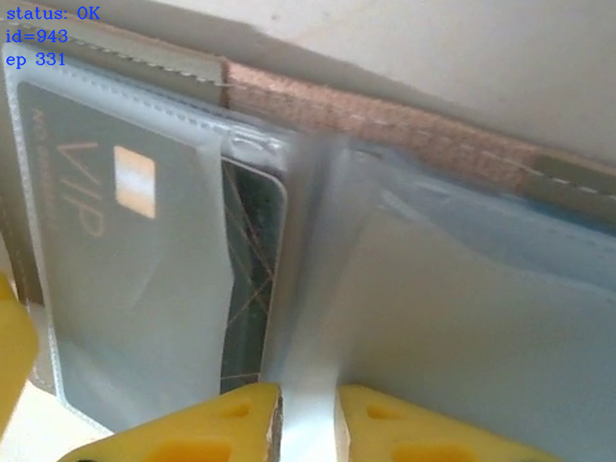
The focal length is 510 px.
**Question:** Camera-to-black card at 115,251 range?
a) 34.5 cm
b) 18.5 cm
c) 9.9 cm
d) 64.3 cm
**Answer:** c) 9.9 cm

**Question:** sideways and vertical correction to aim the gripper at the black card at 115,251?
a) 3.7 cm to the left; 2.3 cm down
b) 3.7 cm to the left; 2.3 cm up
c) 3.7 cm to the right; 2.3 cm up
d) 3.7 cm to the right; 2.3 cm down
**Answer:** b) 3.7 cm to the left; 2.3 cm up

